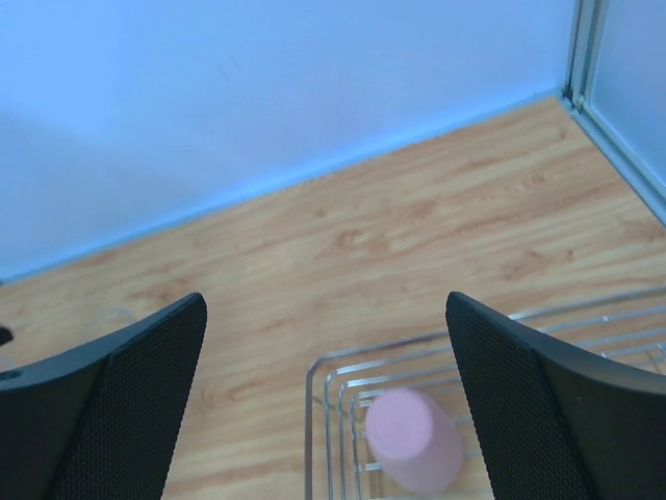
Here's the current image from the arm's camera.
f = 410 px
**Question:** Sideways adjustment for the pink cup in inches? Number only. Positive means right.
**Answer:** +2.5

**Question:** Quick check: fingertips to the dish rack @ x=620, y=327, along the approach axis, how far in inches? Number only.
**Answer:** 4.8

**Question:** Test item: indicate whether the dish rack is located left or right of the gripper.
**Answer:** right

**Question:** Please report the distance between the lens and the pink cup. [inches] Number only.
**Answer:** 11.6

